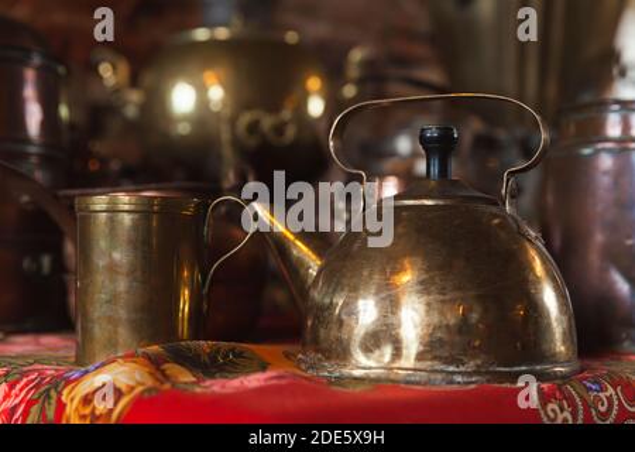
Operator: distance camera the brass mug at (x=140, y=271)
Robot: 43.4 inches
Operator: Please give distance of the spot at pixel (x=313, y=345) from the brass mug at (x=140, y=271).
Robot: 5.6 inches
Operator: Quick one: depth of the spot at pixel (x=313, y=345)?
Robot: 41.8 inches
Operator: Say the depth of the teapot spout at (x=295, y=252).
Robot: 45.6 inches
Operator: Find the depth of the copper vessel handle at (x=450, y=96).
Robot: 41.6 inches
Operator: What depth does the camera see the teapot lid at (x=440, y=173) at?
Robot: 42.5 inches
